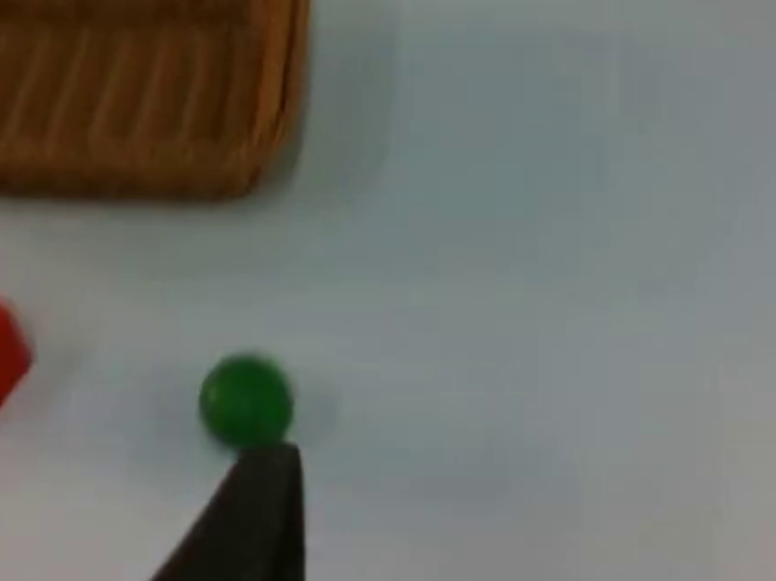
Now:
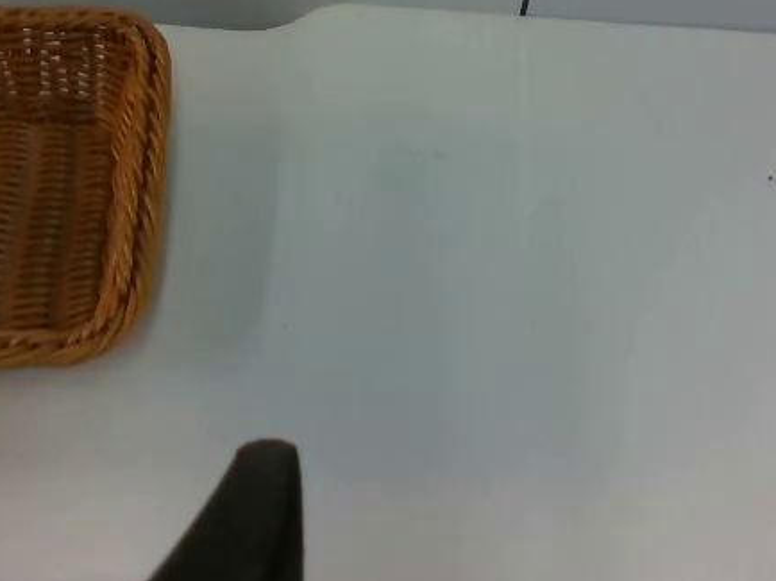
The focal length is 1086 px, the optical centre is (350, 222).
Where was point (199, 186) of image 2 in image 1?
[334, 74]
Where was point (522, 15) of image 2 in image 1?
out of view
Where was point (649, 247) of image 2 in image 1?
[725, 117]
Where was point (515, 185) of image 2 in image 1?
[606, 70]
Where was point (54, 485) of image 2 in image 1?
[218, 282]
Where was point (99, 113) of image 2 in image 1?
[252, 14]
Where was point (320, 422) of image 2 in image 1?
[434, 243]
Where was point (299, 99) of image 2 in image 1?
[418, 9]
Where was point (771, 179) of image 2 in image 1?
out of view
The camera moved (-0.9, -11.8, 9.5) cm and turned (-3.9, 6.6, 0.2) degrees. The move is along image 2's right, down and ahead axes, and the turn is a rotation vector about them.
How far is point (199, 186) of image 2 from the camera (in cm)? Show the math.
Same point in image 1: (334, 74)
Lens distortion: small
Corrected for the turn = (334, 74) rotated by (3.9, -6.6, -0.2) degrees = (206, -4)
Disparity in y = -4 - 186 = -190 px
Pixels from centre = -4 - 222 = -226 px
Depth = (focal length * move down - pixels from centre * move ahead) / disparity = (1086 * (-11.8) - (-226) * 9.5) / (-190) = (-12814.8 - (-2147)) / (-190) = -10667.8 / (-190) = 56.1 cm
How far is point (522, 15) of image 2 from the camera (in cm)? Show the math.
Same point in image 1: out of view, so can't triangulate
Depth ~ 64.6 cm
